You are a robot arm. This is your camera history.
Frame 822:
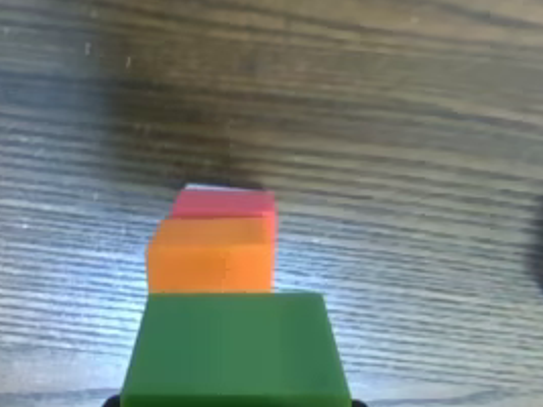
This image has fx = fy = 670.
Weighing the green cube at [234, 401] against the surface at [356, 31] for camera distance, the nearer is the green cube at [234, 401].
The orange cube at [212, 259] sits 0.142 meters from the camera.
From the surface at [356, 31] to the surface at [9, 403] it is 0.170 meters.
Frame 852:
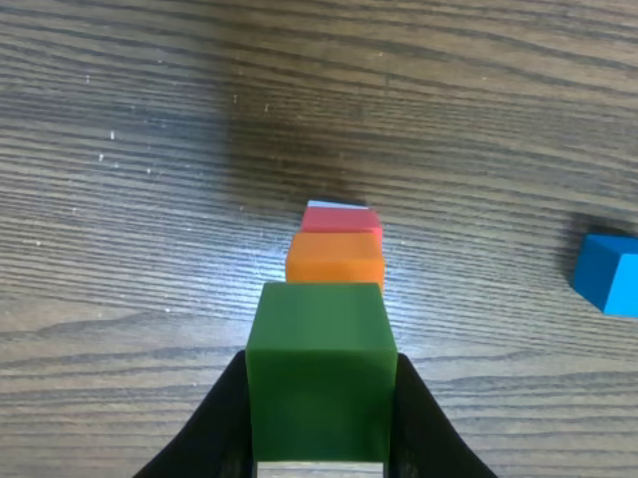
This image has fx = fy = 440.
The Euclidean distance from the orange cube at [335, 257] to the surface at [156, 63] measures 0.115 meters.
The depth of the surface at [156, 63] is 0.174 meters.
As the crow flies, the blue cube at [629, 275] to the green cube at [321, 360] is 0.146 meters.
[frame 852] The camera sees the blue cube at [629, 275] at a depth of 0.167 meters.
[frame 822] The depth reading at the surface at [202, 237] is 0.148 meters.
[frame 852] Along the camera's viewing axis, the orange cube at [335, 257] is 0.123 meters out.
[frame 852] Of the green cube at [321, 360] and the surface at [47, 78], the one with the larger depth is the surface at [47, 78].
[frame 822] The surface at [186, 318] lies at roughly 0.099 meters from the camera.
